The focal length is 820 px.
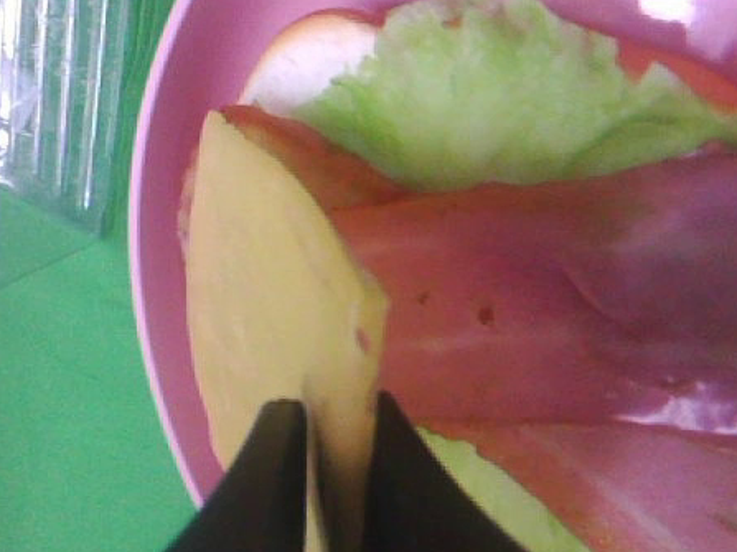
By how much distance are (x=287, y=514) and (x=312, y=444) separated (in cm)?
2.4

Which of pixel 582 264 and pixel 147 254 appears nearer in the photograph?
pixel 582 264

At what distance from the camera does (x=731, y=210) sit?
12.3cm

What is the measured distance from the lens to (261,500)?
0.089m

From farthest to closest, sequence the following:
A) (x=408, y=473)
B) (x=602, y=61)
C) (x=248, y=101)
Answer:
(x=248, y=101), (x=602, y=61), (x=408, y=473)

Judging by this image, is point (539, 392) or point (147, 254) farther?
point (147, 254)

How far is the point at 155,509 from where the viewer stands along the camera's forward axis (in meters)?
0.267

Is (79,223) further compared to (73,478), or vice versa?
(73,478)

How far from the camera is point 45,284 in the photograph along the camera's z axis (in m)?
0.265

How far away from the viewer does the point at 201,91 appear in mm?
180

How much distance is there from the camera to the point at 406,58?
14.5cm

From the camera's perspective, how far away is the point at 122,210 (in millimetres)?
235

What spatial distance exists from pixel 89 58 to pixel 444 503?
0.597 ft

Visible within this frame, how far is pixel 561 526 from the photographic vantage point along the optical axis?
0.153 metres

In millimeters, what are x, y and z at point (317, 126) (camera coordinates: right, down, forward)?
(-10, -29, 158)

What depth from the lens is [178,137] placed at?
0.602 feet

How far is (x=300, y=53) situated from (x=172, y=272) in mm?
65

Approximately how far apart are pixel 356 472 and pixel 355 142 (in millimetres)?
70

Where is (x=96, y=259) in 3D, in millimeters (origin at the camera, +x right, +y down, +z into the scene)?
(-83, -5, 248)

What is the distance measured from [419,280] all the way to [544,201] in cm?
2.7

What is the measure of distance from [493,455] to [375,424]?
5.7 cm

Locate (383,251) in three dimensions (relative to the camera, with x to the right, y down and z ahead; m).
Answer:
(0.003, -0.005, 0.150)

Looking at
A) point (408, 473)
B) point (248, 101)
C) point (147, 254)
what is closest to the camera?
point (408, 473)
